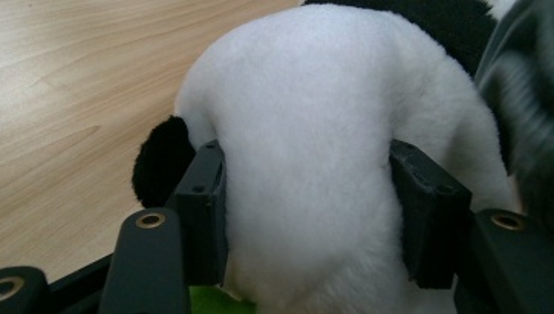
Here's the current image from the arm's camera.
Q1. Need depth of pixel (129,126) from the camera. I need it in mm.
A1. 188 millimetres

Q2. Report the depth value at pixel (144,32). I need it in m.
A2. 0.246 metres

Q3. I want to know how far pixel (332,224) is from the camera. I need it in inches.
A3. 2.9 inches

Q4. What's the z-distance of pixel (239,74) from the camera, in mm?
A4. 89 millimetres

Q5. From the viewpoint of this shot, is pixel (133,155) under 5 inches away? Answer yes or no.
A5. no

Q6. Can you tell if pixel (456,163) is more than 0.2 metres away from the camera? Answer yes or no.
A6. no

